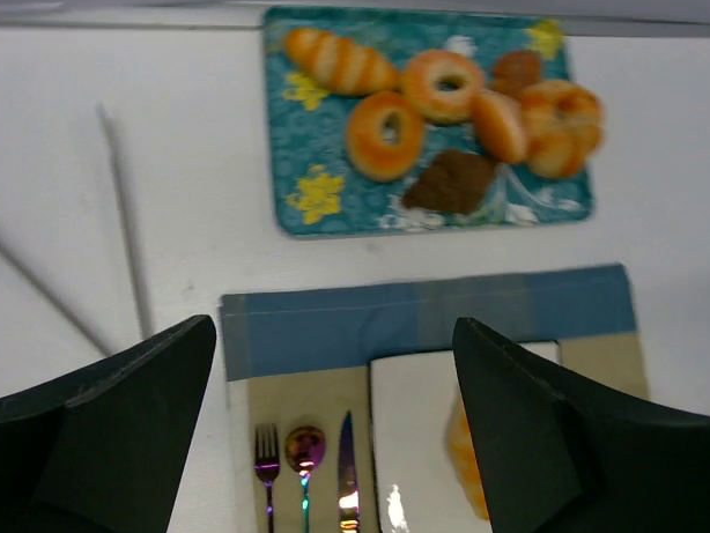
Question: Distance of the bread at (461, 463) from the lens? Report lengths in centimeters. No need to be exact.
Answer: About 43 centimeters from the camera.

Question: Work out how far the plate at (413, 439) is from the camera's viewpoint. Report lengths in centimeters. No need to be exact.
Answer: Maybe 45 centimeters.

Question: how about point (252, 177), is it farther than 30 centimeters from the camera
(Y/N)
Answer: Y

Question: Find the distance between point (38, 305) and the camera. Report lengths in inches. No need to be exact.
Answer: Roughly 16 inches from the viewpoint.

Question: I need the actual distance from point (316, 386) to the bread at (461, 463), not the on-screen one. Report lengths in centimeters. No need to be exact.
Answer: Somewhere around 16 centimeters.

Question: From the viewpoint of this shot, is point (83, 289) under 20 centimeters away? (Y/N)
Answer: N

